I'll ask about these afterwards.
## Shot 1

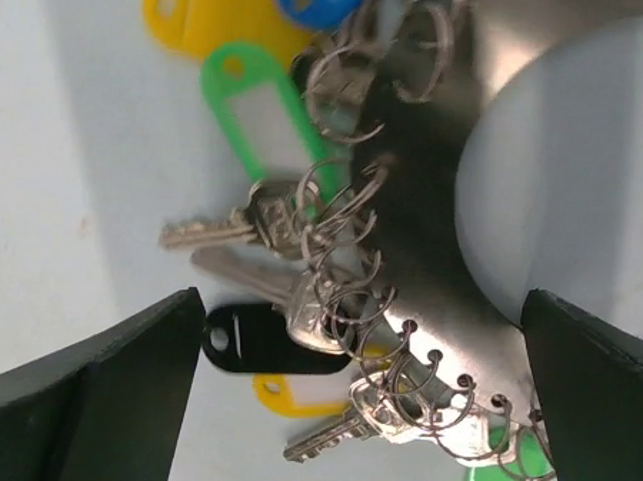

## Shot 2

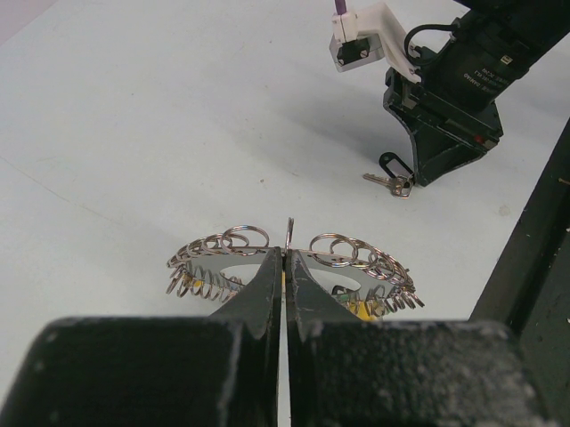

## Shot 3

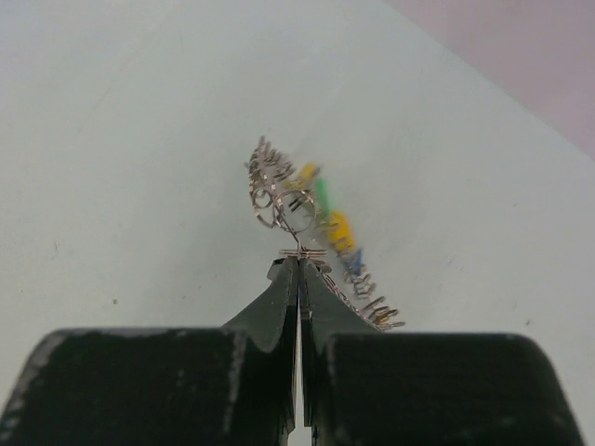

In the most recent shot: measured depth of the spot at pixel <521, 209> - 43.0 centimeters
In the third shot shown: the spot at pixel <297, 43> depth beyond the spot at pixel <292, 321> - 34.0 centimeters
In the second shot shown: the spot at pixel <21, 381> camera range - 3.2 centimeters
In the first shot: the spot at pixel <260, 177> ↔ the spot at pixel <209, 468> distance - 11.8 centimeters
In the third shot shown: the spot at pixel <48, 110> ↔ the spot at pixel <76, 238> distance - 13.3 centimeters
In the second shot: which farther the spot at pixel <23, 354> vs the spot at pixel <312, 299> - the spot at pixel <23, 354>
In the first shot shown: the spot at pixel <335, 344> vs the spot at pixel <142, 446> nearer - the spot at pixel <142, 446>
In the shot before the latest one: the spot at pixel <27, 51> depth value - 49.7 centimeters
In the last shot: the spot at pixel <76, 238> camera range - 32.9 centimeters
